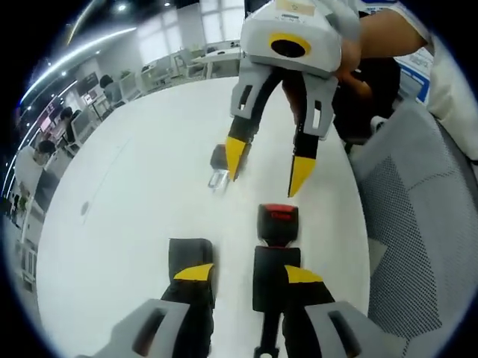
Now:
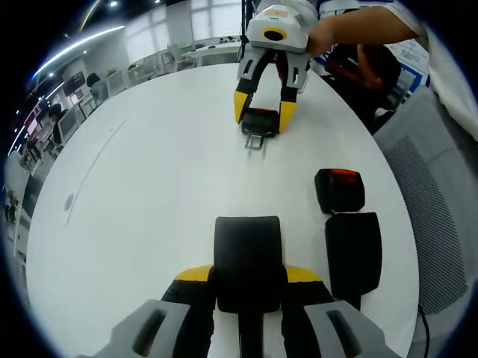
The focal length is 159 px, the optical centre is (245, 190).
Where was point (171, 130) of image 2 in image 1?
[164, 154]
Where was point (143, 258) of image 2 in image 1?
[135, 251]
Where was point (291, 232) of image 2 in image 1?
[231, 246]
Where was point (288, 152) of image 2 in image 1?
[247, 180]
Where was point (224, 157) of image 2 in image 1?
[196, 183]
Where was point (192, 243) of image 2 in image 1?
[165, 245]
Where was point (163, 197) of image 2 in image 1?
[152, 210]
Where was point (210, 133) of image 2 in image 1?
[191, 160]
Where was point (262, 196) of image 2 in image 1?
[216, 217]
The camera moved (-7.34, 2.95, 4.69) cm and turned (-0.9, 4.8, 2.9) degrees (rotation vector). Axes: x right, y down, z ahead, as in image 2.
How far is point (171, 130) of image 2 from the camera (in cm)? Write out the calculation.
Same point in image 1: (164, 154)
Lens distortion: too large to triangulate
Estimated depth ≈ 23.0 cm
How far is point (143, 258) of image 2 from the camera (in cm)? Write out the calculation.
Same point in image 1: (135, 251)
Lens distortion: too large to triangulate
Estimated depth ≈ 12.5 cm
